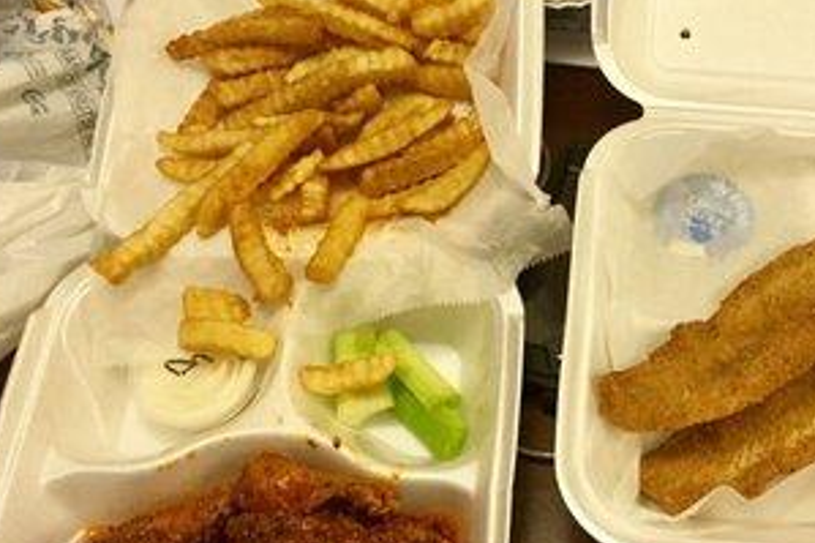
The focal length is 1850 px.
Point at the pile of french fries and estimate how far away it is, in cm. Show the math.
Location: (320, 124)
Opposite edges: (102, 274), (494, 4)
Span in the image = √((494 − 102)² + (274 − 4)²) = 476 px
True span ≈ 20.4 cm
Depth = focal length × true span / span in the image = 1850 × 20.4 / 476 = 79.3 cm
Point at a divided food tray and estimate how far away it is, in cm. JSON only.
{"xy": [140, 459], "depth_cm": 74.8}
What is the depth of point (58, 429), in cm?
75.6
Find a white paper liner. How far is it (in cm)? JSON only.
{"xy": [800, 214], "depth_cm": 79.8}
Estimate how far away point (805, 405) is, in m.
0.72
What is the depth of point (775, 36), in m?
0.80
